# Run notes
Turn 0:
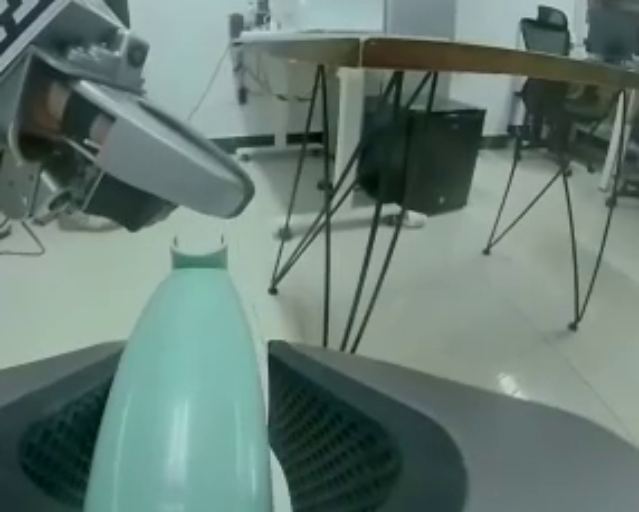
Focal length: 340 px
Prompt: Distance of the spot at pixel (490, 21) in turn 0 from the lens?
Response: 3.06 metres

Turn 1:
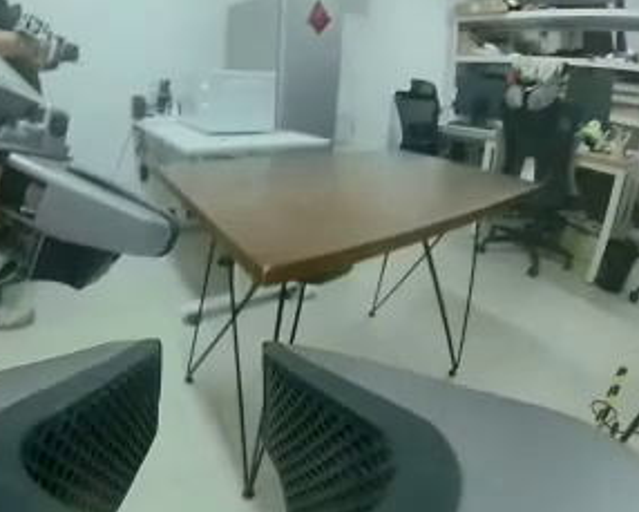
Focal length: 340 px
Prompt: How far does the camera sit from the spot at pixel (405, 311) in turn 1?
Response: 2.62 metres

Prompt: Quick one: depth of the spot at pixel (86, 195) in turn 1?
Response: 0.22 metres

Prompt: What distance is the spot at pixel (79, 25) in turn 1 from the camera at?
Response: 1.93 metres

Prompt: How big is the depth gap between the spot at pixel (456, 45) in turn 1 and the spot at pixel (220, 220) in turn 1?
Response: 4.12 metres

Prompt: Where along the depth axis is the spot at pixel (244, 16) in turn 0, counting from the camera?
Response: 2.47 metres

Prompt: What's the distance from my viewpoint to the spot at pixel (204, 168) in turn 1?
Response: 1.23 metres

